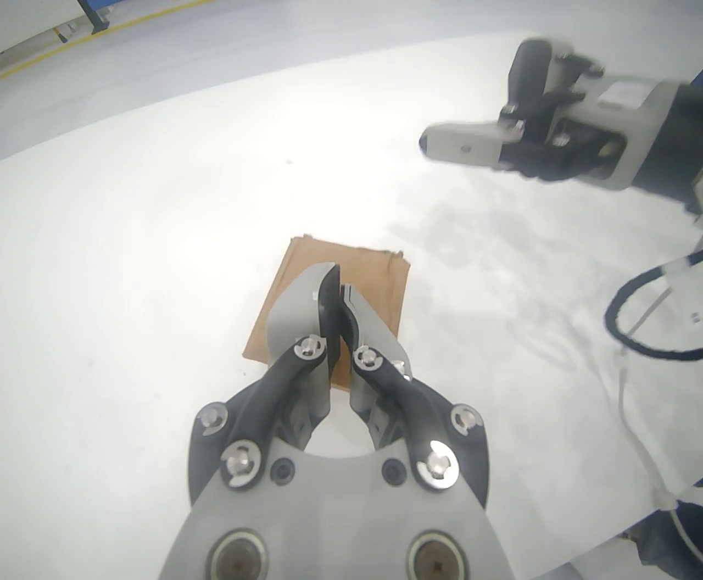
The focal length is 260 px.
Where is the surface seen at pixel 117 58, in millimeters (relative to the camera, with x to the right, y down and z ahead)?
(-1597, -1647, 1673)

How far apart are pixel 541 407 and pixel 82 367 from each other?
39.4 cm

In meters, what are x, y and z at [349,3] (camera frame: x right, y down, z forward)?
(0.052, -2.038, 1.731)

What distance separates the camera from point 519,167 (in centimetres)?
14.6

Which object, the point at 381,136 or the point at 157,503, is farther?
the point at 381,136

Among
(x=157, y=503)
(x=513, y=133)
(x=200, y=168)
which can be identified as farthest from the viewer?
(x=200, y=168)

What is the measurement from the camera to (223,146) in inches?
12.45

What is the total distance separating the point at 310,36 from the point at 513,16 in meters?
1.439

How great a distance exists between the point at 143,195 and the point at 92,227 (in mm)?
66

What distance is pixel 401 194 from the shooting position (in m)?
0.278

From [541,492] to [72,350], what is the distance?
0.411 meters

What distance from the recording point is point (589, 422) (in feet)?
0.635

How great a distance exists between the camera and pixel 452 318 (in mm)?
228

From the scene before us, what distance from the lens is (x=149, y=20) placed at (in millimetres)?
1856

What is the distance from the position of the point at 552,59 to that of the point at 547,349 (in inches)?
8.50

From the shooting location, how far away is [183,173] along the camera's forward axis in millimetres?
304

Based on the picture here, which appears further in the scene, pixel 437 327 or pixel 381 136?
pixel 381 136

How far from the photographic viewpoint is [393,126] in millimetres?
316

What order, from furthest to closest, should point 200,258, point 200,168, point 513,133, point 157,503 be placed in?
point 200,168 → point 200,258 → point 157,503 → point 513,133

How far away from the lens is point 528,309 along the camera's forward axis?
0.749ft

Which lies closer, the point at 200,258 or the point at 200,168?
the point at 200,258

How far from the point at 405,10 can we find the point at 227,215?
7.800 ft

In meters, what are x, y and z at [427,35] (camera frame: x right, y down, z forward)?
(0.541, -1.603, 1.554)
